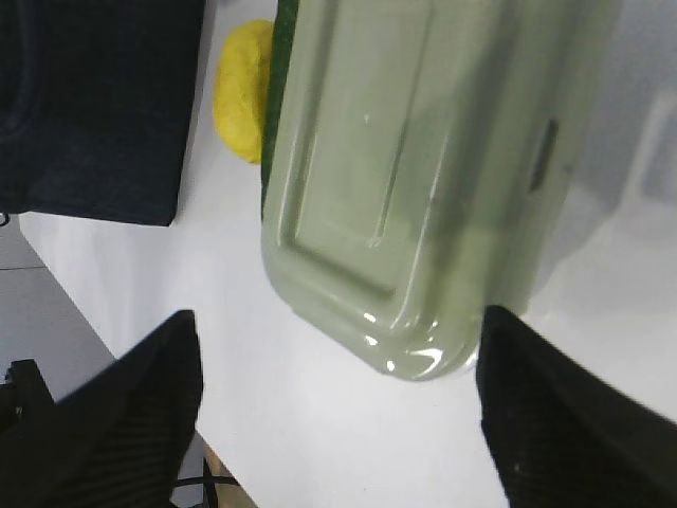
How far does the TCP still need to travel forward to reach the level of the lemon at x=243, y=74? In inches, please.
6.2
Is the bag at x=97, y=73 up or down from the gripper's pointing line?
up
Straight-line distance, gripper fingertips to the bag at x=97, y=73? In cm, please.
26.7
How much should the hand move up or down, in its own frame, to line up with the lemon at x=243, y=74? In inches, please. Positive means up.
1.6
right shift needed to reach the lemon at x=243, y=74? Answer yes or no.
No.
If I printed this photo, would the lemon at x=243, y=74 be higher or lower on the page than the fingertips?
Higher.
